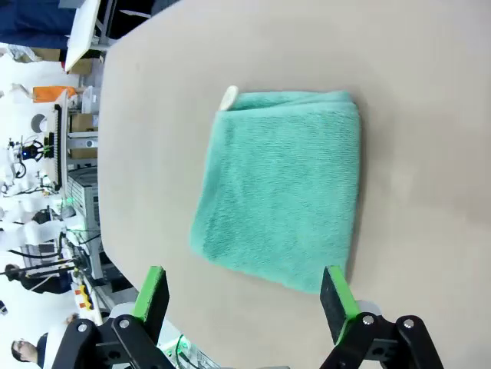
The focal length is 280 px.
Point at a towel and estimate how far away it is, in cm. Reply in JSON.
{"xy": [280, 188], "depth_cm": 27.1}
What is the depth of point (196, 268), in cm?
40.0
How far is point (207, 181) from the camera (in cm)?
32.5
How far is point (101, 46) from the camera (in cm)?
109.0
